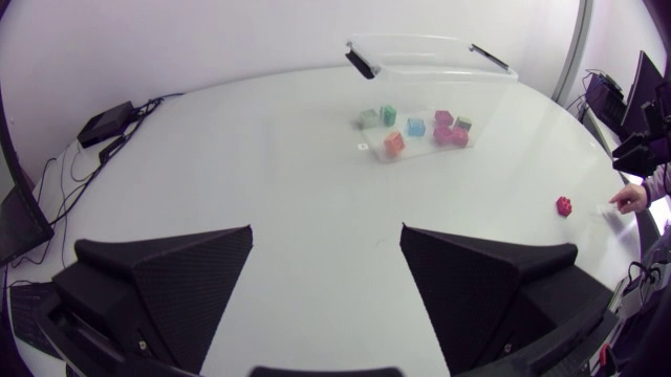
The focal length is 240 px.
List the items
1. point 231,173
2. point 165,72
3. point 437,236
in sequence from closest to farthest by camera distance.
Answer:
point 437,236, point 231,173, point 165,72

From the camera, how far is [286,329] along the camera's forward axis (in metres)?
0.228

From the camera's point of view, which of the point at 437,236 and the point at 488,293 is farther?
the point at 437,236

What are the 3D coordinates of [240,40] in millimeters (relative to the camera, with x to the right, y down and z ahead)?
(-244, -375, 577)

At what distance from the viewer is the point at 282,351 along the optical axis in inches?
8.21

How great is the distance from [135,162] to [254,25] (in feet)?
1.565

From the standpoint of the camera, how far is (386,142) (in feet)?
1.249

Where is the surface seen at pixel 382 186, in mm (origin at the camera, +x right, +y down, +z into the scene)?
(89, 25, 367)

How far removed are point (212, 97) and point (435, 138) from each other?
580mm

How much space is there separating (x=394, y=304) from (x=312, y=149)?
29.4 cm

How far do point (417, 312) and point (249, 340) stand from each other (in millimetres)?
202

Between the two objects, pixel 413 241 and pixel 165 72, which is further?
pixel 165 72

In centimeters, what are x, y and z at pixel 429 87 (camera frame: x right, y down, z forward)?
(13.9, -11.2, 28.4)

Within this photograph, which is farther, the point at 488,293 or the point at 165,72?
the point at 165,72

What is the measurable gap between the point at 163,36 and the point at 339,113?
57.4 cm

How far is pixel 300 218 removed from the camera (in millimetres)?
334

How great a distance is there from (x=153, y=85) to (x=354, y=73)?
0.654m

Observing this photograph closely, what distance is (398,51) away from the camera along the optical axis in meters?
0.398

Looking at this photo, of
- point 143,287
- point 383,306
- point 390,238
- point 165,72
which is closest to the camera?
point 143,287

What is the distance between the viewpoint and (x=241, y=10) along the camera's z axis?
512mm

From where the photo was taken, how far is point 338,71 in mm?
667

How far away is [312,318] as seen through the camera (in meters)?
0.237

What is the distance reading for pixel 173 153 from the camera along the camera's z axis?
0.446 meters
